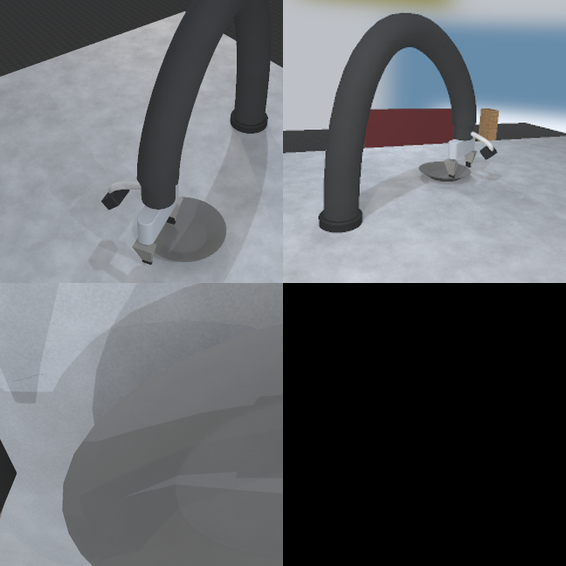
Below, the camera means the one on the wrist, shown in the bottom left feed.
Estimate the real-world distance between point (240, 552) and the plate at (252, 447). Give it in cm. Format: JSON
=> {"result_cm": 6.9}
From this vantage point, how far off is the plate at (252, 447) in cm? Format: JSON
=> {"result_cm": 11.6}
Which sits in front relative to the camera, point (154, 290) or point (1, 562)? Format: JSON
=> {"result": "point (154, 290)"}
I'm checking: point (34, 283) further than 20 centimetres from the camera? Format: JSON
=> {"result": false}
